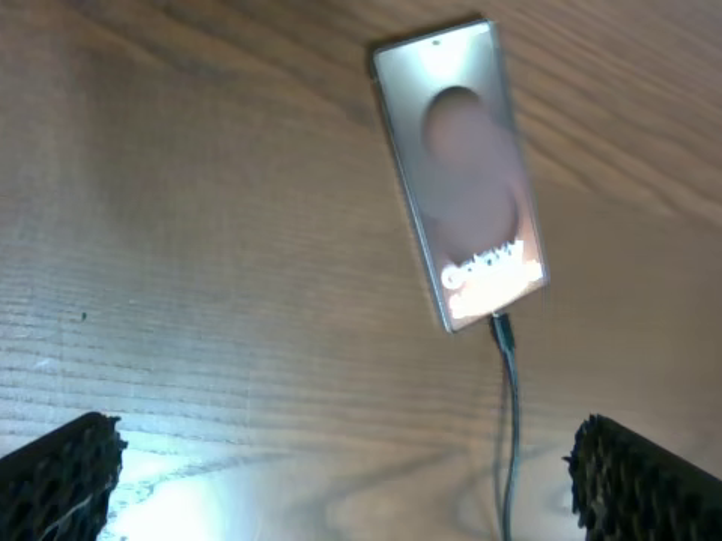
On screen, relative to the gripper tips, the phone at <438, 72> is higher.
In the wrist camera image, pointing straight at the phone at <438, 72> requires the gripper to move up.
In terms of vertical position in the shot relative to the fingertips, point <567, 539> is further down.
